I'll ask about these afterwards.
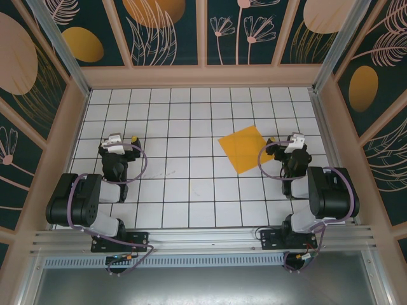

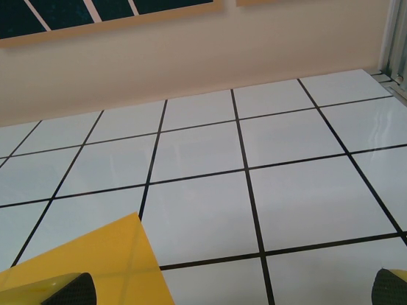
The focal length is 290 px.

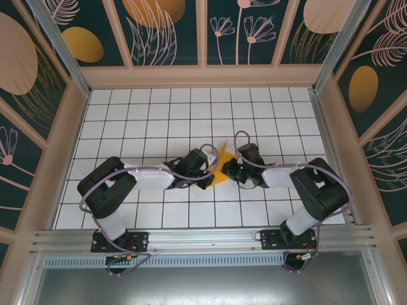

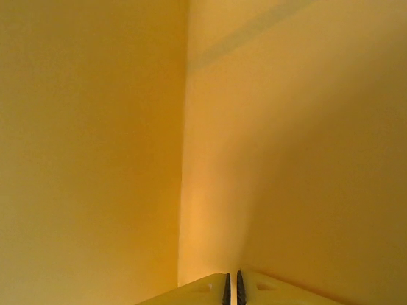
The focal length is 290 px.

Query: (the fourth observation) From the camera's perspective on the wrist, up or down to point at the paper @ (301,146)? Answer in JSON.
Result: {"estimate": "up"}
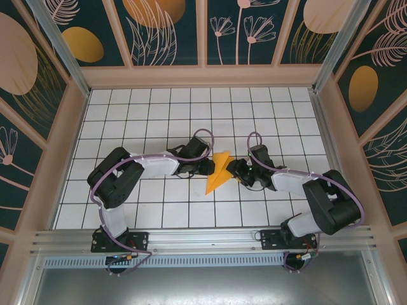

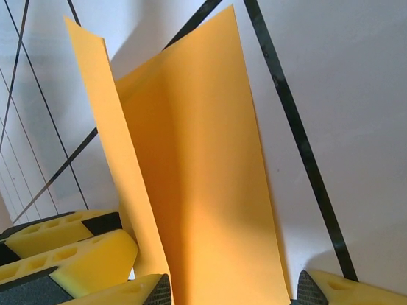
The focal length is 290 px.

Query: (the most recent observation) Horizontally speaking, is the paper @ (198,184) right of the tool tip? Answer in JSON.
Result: {"estimate": false}
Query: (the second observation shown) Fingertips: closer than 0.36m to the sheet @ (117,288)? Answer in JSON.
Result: {"estimate": true}
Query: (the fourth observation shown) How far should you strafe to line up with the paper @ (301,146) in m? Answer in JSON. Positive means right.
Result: {"right_m": 0.017}
